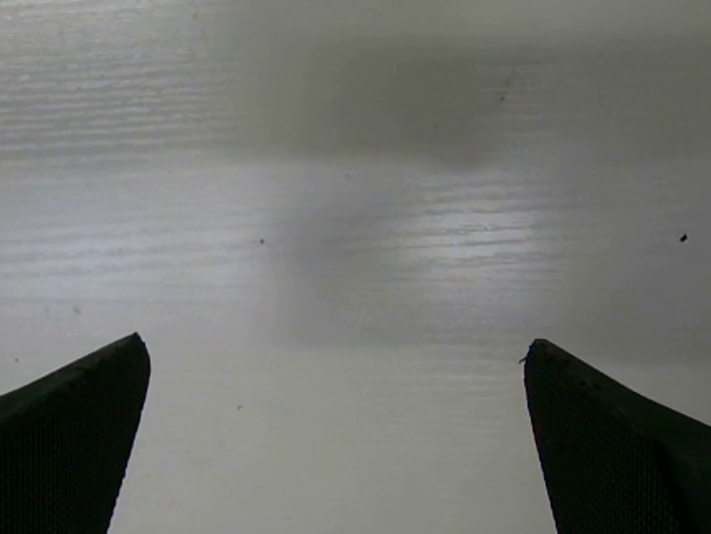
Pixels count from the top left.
**What's the distance to the spot at pixel x=599, y=96 from the camera position (inches)?**
approximately 7 in

**How far from the camera would you say the spot at pixel x=88, y=172 is (inches)?**
approximately 8 in

**So how far is the spot at pixel x=404, y=217 from the spot at pixel x=589, y=124 (inches)?**
approximately 2 in

**Can you tell how far the spot at pixel x=268, y=238 is from the camera (inches)?**
approximately 8 in

**Depth reading at the spot at pixel x=111, y=156 (inches)?**
approximately 7 in

